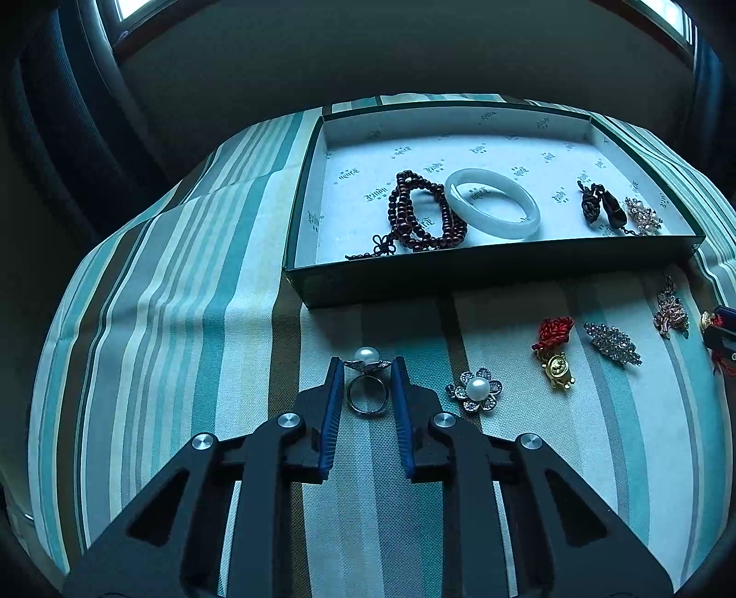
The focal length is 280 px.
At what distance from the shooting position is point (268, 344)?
0.148m

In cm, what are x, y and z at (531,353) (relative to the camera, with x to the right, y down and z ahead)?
(8.2, 2.7, 12.3)

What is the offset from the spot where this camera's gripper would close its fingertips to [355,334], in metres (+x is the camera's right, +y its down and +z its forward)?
(-0.006, -0.016, 0.014)

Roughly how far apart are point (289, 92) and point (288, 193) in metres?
0.535

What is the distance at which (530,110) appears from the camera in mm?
226

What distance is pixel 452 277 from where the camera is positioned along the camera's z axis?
136 millimetres

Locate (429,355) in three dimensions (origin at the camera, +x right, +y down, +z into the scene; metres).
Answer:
(0.030, 0.027, 0.132)

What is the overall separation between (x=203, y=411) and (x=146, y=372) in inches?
2.57

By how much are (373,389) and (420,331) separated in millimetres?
37

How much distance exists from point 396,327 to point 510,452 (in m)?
0.088

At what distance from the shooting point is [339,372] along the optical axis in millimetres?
110

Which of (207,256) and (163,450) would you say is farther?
(207,256)

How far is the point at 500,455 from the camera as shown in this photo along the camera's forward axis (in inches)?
2.53

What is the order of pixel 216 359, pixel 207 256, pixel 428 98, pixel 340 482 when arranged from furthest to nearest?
pixel 428 98 > pixel 207 256 > pixel 216 359 > pixel 340 482

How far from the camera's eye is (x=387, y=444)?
11.2cm

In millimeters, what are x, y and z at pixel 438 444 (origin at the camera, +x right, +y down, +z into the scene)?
(20, 41, 71)

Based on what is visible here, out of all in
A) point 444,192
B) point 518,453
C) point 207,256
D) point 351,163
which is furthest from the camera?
point 351,163

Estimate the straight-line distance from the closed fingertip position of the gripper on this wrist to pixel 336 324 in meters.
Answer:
0.032

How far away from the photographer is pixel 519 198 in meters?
0.177

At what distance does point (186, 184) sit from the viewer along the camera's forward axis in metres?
0.371

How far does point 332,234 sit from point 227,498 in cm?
16.4

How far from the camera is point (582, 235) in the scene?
0.515 ft

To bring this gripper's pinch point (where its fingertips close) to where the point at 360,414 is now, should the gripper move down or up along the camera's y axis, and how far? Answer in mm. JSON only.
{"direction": "down", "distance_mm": 18}

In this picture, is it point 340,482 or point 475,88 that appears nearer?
point 340,482

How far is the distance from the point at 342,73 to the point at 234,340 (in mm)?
668

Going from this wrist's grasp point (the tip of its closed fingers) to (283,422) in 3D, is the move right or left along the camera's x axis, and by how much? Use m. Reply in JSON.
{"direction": "left", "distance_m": 0.024}
